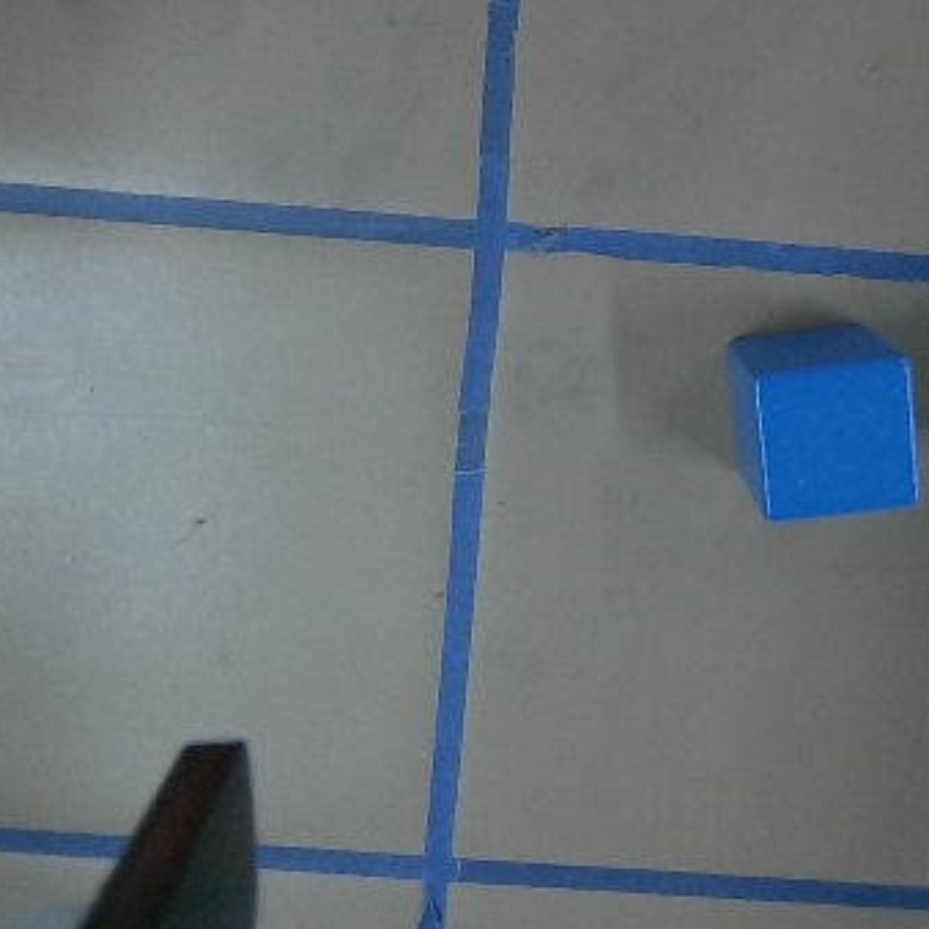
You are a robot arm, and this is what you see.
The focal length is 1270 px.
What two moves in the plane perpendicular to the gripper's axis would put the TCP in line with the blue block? 7.4 centimetres right, then 0.3 centimetres up
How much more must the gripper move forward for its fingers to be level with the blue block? 23.2 centimetres
